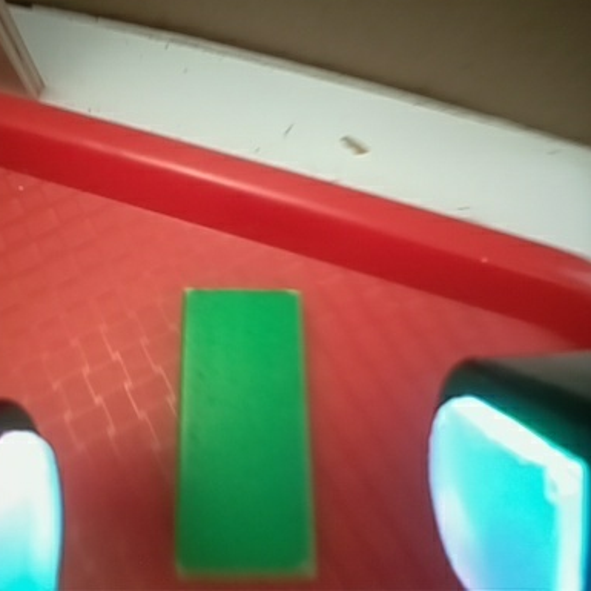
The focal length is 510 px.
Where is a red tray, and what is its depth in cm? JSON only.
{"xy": [89, 177], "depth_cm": 15.9}
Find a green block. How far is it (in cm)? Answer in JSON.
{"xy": [243, 432], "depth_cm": 12.1}
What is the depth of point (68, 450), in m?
0.133
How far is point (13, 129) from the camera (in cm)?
15.5
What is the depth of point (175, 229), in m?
0.160
